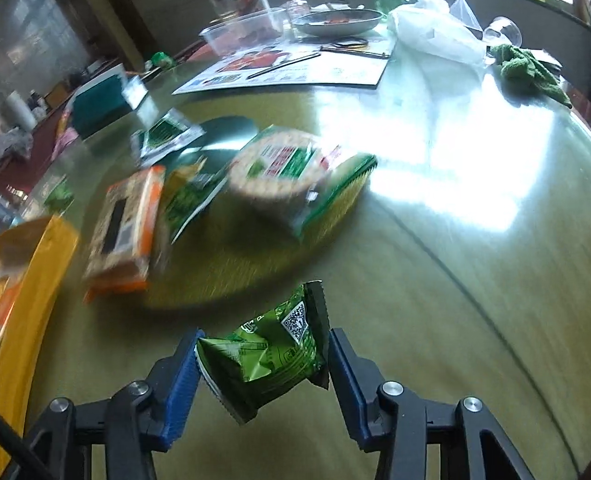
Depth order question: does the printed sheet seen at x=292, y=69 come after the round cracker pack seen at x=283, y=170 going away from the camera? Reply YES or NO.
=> YES
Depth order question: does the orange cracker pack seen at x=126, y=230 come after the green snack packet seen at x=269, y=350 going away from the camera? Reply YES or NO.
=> YES
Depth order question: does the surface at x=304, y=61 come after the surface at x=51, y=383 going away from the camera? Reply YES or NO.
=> YES
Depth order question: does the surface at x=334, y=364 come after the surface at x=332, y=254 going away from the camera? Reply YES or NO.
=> NO
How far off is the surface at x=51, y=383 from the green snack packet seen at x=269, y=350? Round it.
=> 10 inches
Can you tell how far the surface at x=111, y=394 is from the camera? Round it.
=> 6 inches
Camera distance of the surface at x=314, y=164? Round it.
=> 7 inches
